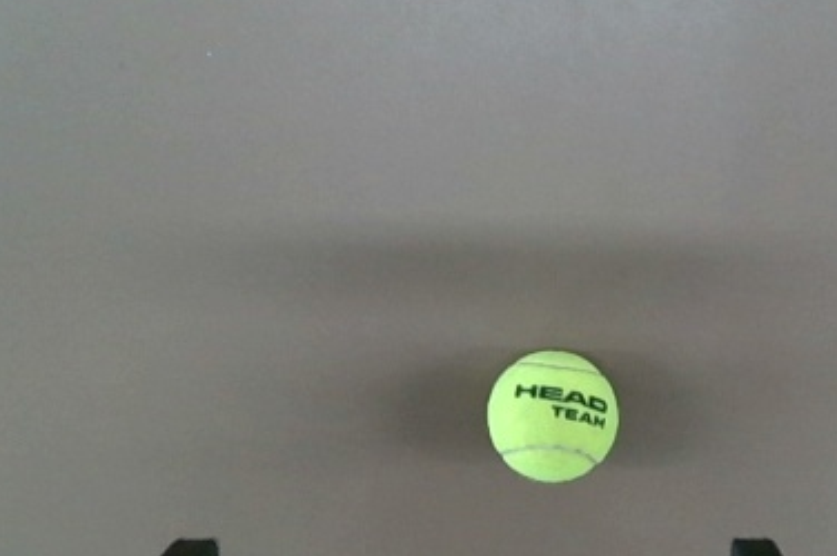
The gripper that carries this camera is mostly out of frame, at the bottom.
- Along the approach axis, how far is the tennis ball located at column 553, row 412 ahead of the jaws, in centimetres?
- 24.6 centimetres ahead.
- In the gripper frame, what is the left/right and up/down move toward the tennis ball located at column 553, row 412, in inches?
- You'd move 0.8 inches right and 1.9 inches down.
